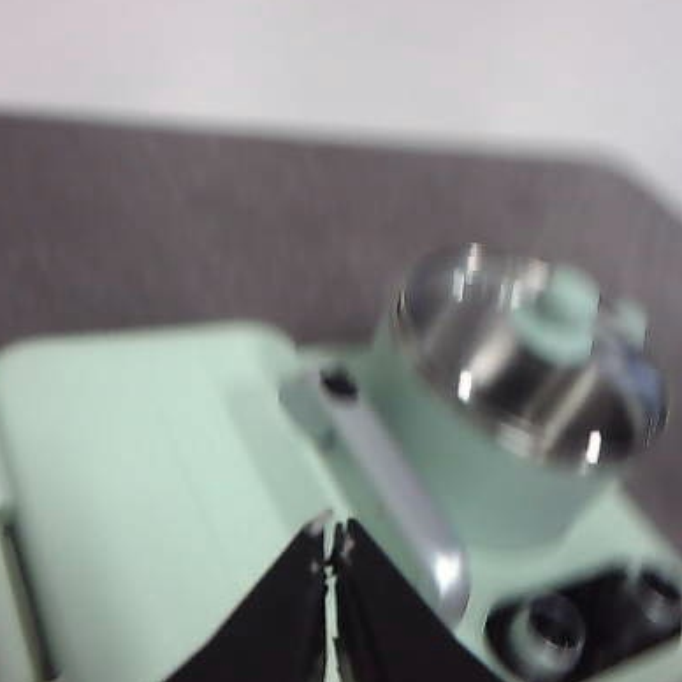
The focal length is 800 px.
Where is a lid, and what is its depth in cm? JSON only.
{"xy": [519, 341], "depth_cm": 43.3}
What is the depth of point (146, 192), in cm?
66.6
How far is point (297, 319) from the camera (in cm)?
61.2
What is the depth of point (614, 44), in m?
0.998
